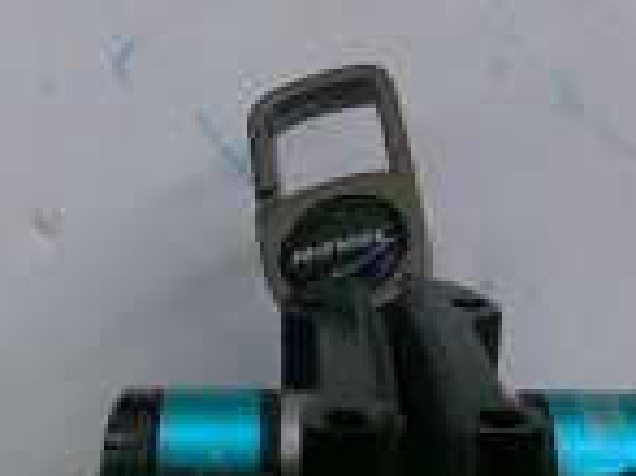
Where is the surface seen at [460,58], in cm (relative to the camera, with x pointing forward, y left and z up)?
(16.8, -2.5, 3.1)

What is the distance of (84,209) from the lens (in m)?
0.158

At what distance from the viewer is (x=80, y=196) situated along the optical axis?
0.159 metres

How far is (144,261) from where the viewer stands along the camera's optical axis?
0.507 feet

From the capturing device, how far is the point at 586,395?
8.6cm

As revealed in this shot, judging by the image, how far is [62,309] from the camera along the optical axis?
0.151m

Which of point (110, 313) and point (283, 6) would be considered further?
point (283, 6)

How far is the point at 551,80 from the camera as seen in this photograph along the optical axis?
0.166 meters

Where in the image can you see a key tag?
[339,201]

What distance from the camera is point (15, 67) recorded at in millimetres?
170

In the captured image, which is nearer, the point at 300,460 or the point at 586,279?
the point at 300,460

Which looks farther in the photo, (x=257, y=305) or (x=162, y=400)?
(x=257, y=305)

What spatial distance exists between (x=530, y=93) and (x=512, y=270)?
3.3cm

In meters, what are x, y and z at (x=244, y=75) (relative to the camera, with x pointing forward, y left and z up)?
(0.168, 0.013, 0.028)

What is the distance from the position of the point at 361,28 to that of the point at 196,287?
5.6 centimetres

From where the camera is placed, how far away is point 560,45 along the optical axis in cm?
16.8

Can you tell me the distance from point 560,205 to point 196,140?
0.204ft

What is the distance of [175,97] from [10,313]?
0.047m
